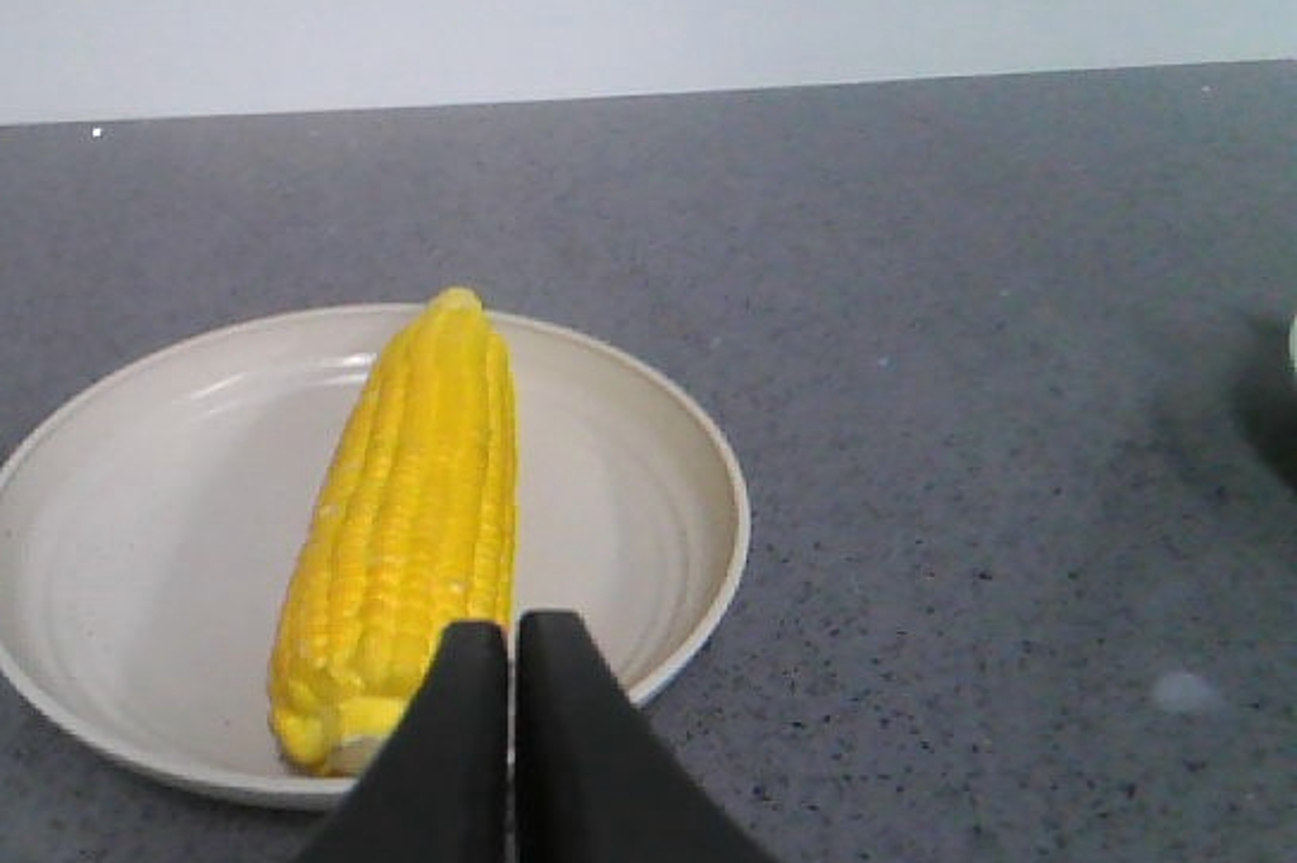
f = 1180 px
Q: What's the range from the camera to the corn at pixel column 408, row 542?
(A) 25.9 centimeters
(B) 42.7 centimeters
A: (A)
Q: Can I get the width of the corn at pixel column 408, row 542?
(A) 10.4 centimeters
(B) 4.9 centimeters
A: (B)
